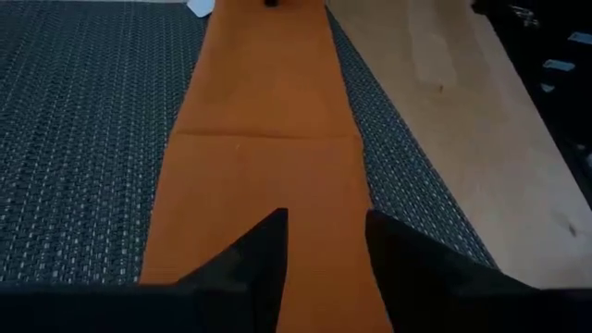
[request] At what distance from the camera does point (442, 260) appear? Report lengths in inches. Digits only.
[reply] 2.7
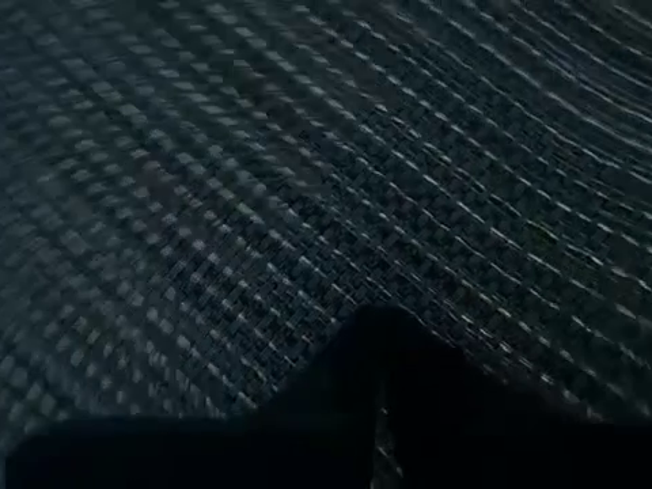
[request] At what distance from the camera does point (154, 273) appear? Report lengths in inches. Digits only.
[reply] 4.4
